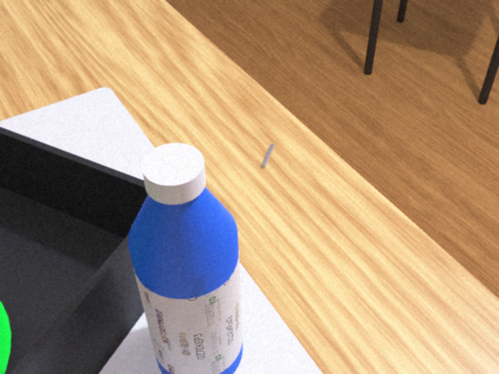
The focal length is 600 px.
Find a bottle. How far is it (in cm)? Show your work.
Position in the image: (187, 266)
Edge pixels: (132, 261), (238, 257)
Span in the image = √((238 - 132)² + (261 - 257)²) = 106 px
True span ≈ 5.7 cm
Distance from the camera = focal length · true span / span in the image = 600 · 5.7 / 106 = 32.3 cm
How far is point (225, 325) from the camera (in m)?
0.35
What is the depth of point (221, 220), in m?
0.31
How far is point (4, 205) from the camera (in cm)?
50.7
